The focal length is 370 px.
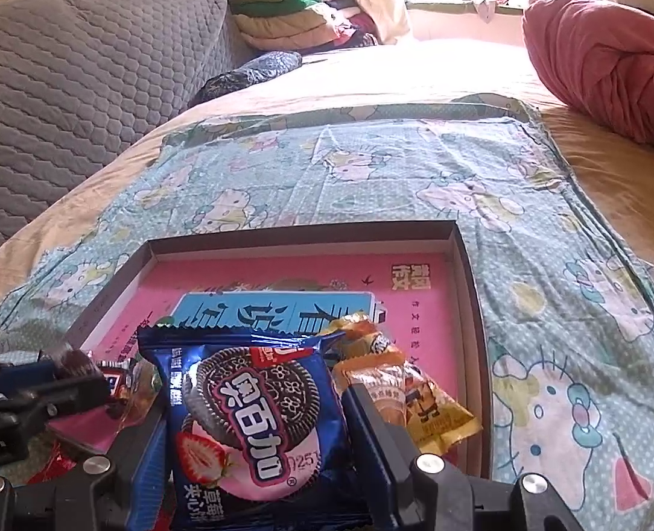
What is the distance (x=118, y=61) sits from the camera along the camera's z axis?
830 mm

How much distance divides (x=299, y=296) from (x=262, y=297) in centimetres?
3.1

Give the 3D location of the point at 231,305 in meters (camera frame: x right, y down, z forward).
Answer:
(-0.076, 0.032, 0.291)

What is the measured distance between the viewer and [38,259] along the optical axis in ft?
1.389

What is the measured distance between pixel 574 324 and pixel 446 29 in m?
2.726

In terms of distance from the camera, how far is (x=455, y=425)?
160mm

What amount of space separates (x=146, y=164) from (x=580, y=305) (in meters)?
0.733

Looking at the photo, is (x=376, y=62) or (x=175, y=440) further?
(x=376, y=62)

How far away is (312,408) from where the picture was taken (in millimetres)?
99

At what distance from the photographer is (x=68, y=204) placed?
1.824 ft

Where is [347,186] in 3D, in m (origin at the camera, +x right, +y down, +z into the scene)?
(0.026, -0.092, 0.430)

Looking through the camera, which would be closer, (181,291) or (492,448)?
(492,448)

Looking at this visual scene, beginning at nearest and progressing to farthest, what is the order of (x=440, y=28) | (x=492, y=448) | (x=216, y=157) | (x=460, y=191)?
(x=492, y=448) → (x=460, y=191) → (x=216, y=157) → (x=440, y=28)

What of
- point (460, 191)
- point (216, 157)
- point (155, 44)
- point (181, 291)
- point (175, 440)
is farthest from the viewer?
point (155, 44)

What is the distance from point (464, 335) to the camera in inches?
8.82

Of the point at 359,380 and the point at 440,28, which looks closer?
the point at 359,380

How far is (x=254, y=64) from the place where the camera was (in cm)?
123.1

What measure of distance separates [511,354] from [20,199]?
833mm

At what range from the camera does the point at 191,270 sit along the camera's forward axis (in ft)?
1.117

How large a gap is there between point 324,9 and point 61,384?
1964 mm

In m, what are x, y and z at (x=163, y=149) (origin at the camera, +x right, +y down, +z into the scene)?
(-0.311, -0.235, 0.654)

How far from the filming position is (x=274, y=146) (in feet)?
1.902

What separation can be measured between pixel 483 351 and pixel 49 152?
875 mm
